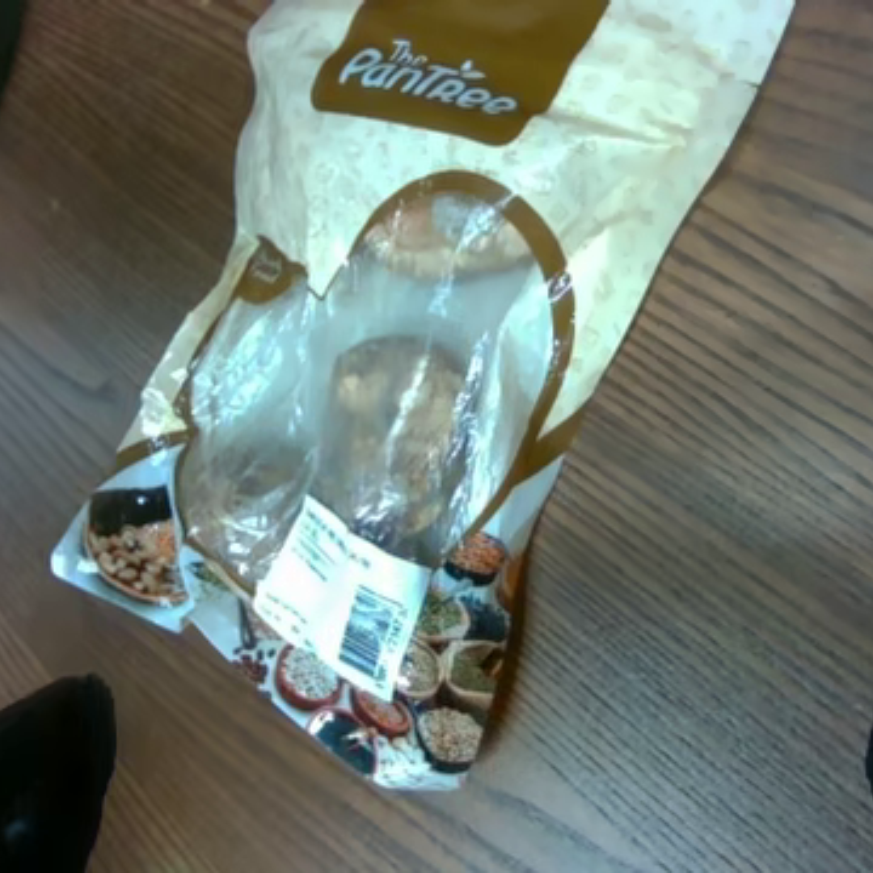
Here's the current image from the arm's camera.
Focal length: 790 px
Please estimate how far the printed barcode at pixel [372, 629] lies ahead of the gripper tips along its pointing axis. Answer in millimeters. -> ~92 millimeters
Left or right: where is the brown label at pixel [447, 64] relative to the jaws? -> left
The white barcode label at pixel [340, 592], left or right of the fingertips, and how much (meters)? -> left: 0.042 meters
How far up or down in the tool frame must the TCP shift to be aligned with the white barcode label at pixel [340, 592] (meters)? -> down: 0.052 meters
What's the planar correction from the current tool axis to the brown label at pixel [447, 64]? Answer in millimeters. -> left: 14 millimeters and up: 74 millimeters
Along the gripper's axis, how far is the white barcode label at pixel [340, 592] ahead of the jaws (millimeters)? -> ~98 millimeters
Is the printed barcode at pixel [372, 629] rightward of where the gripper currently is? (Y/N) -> N
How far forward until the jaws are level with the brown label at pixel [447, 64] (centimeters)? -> ~15.4 centimeters
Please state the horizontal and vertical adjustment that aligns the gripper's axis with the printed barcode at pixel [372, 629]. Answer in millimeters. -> left: 33 millimeters and down: 59 millimeters
